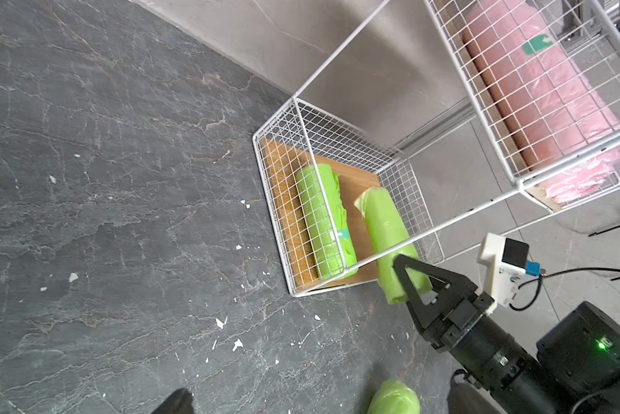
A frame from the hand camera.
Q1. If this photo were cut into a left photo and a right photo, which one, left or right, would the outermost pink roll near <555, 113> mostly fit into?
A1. right

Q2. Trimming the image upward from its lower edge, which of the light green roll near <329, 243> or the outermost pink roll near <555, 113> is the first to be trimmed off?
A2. the light green roll

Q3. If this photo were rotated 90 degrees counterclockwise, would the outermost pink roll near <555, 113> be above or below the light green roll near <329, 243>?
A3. above

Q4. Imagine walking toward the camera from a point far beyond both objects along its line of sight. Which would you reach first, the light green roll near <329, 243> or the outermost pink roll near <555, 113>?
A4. the light green roll

